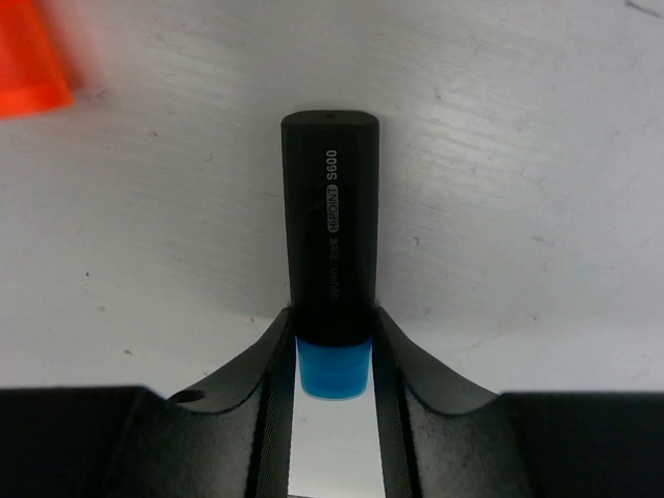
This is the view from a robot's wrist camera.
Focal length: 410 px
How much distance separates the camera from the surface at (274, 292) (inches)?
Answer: 5.7
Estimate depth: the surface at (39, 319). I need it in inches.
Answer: 6.1
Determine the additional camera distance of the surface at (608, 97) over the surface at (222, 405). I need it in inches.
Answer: 1.5
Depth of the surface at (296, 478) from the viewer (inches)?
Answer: 9.2
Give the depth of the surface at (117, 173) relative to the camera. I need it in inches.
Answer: 4.6
